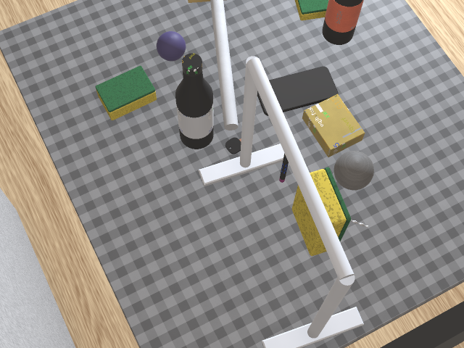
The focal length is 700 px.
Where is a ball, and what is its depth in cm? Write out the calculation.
Location: (354, 170)
Edges: (353, 151), (353, 189)
Span in pixels = 189 − 151 = 38 px
True span ≈ 6.4 cm
Depth = focal length × true span ÷ span in pixels = 700 × 6.4 ÷ 38 = 117.9 cm
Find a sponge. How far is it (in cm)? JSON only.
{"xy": [330, 206], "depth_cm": 84.6}
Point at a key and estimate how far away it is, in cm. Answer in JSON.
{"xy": [233, 145], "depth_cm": 122.7}
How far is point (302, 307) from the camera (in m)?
1.115
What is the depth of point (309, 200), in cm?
83.1
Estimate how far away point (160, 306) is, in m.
1.112
